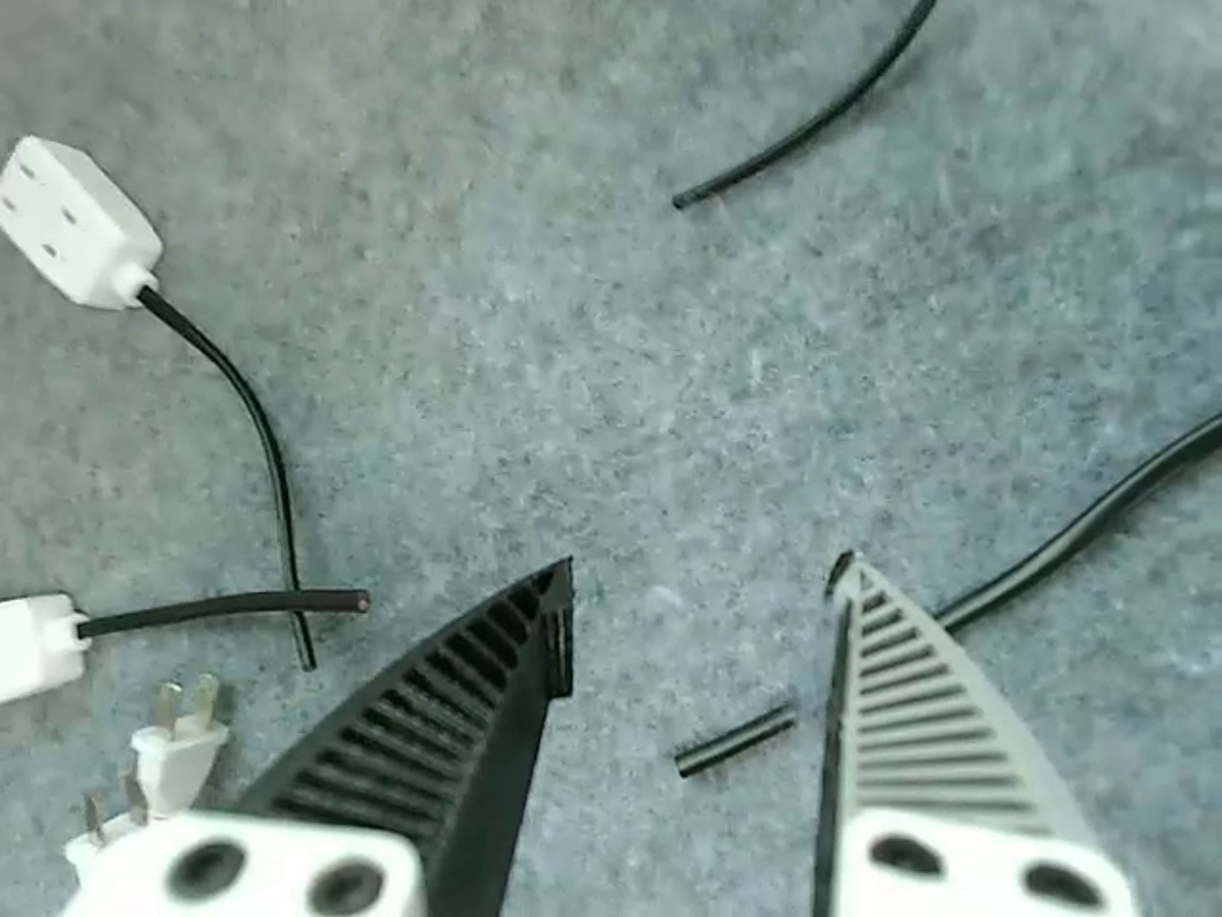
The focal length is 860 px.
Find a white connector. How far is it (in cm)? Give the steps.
Pixel: (29, 644)
Edge pixels: (44, 595), (44, 690)
Apparent size = 690 - 595 = 95 px
Real size ≈ 2.8 cm
Distance = focal length * real size / apparent size = 860 * 2.8 / 95 = 25.3 cm
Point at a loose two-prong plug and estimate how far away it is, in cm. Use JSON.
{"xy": [165, 763], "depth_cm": 22.8}
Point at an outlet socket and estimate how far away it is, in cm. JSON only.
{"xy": [71, 218], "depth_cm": 24.5}
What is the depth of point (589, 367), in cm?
20.5
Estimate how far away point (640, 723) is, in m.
0.198
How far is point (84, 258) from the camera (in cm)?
24.5
